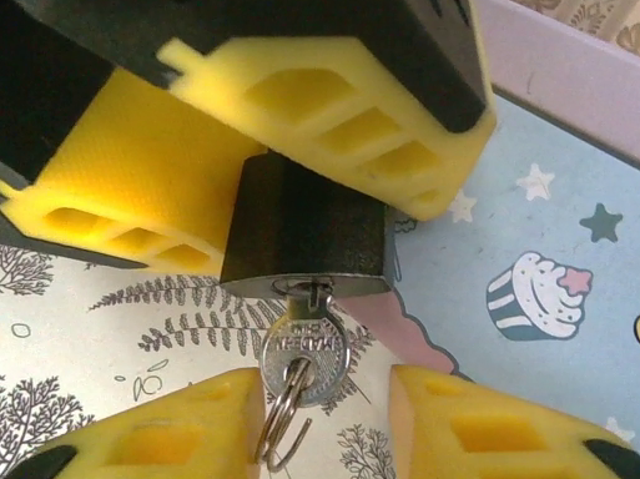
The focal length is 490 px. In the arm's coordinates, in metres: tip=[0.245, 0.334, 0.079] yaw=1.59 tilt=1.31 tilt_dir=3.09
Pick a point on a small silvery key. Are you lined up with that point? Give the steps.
Small silvery key: pixel (305, 349)
Spot straight below the gripper: (326, 391)
Offset right in the picture ≈ -0.007 m
Offset up in the picture ≈ 0.002 m
Picture right, in the arm's axes = (cos(yaw), sin(yaw)) = (cos(1.59), sin(1.59)) = (-0.019, 1.000)
Picture up, in the arm's axes = (-sin(yaw), cos(yaw)) = (-1.000, -0.019)
Move = offset right × picture right + offset up × picture up = -0.007 × (-0.019, 1.000) + 0.002 × (-1.000, -0.019) = (-0.002, -0.007) m
Goal = tip + move = (0.245, 0.334) + (-0.002, -0.007) = (0.243, 0.327) m
Length of the move = √((-0.002)² + (-0.007)²) = 0.007 m
Lined up (within 0.02 m)? 0.007 < 0.02, so yes
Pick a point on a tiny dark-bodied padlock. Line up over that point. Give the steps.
Tiny dark-bodied padlock: pixel (305, 233)
Spot straight below the gripper: (326, 391)
Offset right in the picture ≈ -0.011 m
Offset up in the picture ≈ 0.014 m
Picture right, in the arm's axes = (cos(yaw), sin(yaw)) = (cos(1.59), sin(1.59)) = (-0.019, 1.000)
Picture up, in the arm's axes = (-sin(yaw), cos(yaw)) = (-1.000, -0.019)
Move = offset right × picture right + offset up × picture up = -0.011 × (-0.019, 1.000) + 0.014 × (-1.000, -0.019) = (-0.014, -0.011) m
Goal = tip + move = (0.245, 0.334) + (-0.014, -0.011) = (0.231, 0.323) m
Length of the move = √((-0.014)² + (-0.011)²) = 0.018 m
Lined up before moving (within 0.02 m)? 0.018 < 0.02, so yes
